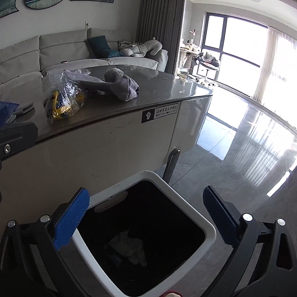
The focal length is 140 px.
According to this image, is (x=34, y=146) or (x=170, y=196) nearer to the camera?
(x=34, y=146)

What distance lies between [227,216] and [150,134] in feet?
0.910

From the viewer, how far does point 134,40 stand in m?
2.114

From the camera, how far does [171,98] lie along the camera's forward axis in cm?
31.4

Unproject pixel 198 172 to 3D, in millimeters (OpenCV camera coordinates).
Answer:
(269, 126, 720)

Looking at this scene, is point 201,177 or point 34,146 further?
point 201,177

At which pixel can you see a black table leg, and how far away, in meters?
[170, 167], 0.510 meters

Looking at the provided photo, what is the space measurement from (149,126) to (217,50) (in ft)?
13.066

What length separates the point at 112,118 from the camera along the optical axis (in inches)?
9.15

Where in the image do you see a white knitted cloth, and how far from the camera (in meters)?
(130, 249), 0.367 meters

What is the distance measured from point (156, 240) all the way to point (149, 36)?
108.07 inches

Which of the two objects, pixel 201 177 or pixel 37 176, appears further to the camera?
pixel 201 177

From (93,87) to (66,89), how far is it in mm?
69

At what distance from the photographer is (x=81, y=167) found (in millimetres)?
240

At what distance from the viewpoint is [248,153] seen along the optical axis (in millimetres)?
935

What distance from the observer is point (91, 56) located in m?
1.540

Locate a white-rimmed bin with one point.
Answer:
(205, 226)

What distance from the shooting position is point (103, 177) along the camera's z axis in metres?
0.304

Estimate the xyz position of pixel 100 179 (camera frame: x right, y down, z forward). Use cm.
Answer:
(-10.8, 6.9, 30.1)

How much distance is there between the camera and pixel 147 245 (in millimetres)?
376
